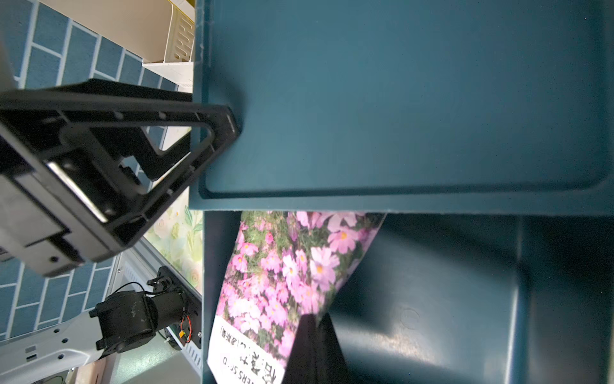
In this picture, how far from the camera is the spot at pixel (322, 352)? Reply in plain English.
Relative to the camera, the spot at pixel (322, 352) sits at a depth of 71 millimetres.
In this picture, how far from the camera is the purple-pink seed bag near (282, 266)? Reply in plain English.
Relative to the camera, the purple-pink seed bag near (282, 266) sits at a depth of 114 millimetres.
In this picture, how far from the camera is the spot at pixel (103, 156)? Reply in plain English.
Relative to the camera, the spot at pixel (103, 156) sits at a depth of 95 millimetres.
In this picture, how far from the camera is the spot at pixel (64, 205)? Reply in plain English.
Relative to the camera, the spot at pixel (64, 205) sits at a depth of 87 millimetres.
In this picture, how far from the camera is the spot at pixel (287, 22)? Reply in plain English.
Relative to the camera, the spot at pixel (287, 22) sits at a depth of 108 millimetres.
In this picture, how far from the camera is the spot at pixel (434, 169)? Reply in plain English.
Relative to the camera, the spot at pixel (434, 169) sits at a depth of 77 millimetres.
